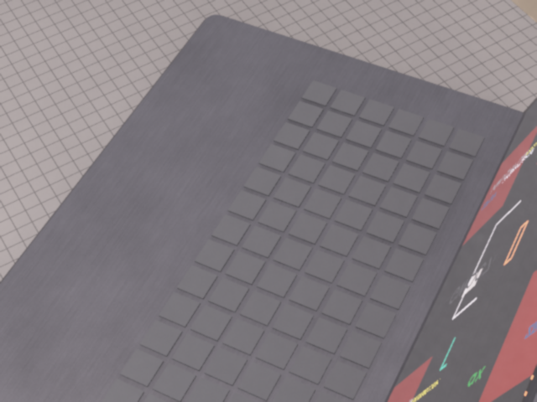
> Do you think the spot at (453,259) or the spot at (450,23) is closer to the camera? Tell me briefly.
The spot at (453,259), it seems.
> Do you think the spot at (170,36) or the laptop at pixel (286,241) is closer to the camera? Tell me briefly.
The laptop at pixel (286,241), it seems.
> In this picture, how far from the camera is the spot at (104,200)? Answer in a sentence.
I'd say 23.2 inches.
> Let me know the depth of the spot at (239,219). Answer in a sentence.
It's 22.7 inches away.
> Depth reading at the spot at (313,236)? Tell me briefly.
22.3 inches or so.
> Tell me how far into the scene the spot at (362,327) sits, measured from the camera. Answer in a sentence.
It's about 20.9 inches away.
